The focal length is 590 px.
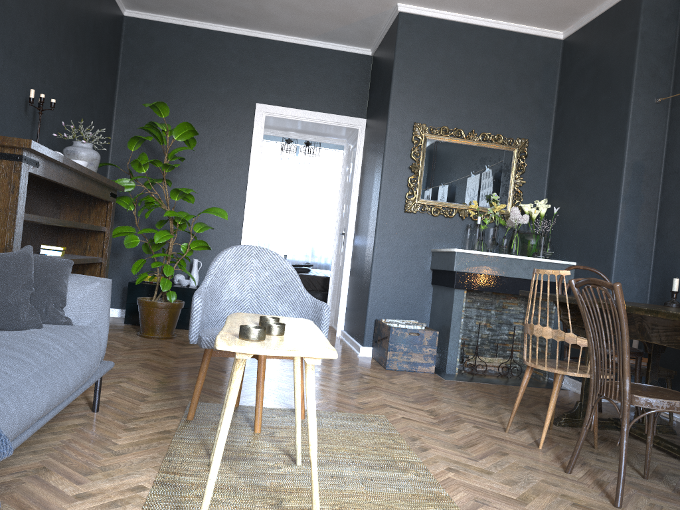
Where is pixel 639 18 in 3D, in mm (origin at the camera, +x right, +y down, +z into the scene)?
(2114, -1730, 4151)

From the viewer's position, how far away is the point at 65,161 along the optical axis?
10.2 ft

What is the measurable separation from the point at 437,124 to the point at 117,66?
3.16 meters

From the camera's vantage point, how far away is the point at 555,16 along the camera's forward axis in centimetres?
491

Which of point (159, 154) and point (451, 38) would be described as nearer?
point (451, 38)

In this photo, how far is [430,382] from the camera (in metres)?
4.13

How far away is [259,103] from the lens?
19.5 ft

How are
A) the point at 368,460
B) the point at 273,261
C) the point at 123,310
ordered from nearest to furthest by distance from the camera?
the point at 368,460 < the point at 273,261 < the point at 123,310

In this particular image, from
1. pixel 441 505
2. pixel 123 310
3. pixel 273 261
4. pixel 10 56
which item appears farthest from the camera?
pixel 123 310

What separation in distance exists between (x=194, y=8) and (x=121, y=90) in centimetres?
108

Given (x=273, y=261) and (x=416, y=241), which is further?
(x=416, y=241)

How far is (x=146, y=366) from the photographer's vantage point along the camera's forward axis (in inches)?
144

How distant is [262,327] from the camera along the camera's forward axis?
1.59 meters

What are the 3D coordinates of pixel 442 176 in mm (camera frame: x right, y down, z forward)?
(884, -759, 5071)

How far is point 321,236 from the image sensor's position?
1062 cm

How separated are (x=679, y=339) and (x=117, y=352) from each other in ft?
10.9

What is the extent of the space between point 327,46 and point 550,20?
86.4 inches

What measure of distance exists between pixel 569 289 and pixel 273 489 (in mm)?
3434

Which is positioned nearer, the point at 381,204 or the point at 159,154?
the point at 381,204

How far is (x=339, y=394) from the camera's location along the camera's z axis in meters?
3.45

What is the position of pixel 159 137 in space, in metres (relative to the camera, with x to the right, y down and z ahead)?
(-1.47, -1.04, 4.81)

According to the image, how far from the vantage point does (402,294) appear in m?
5.06

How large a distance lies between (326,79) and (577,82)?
2447 mm
